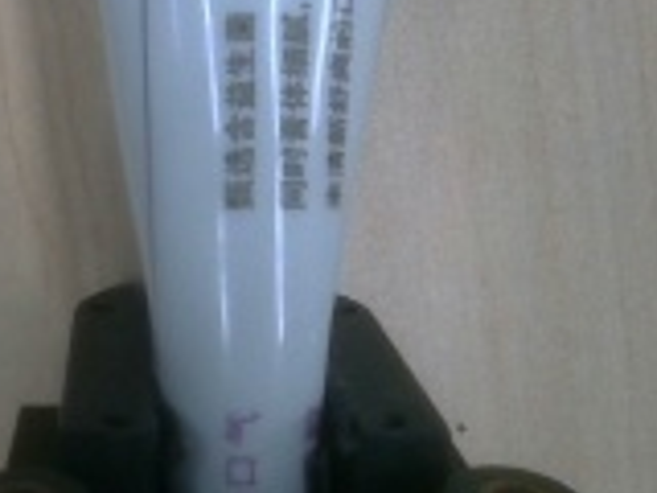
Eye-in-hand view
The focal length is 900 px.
Prompt: What distance is the point at x=433, y=223 from the camera at (cm)?
Response: Roughly 12.0 centimetres

Prompt: Note to self: check how much farther the point at x=84, y=260 is from the camera than the point at x=170, y=306. Report lengths in cm.
Response: Roughly 3.3 centimetres

Prompt: Quick one: depth of the point at x=223, y=240 (cm)?
Response: Roughly 7.2 centimetres

Prompt: Find the distance between the tube seen at x=252, y=112 and the camera. Report lengths in cm.
Response: Roughly 7.0 centimetres

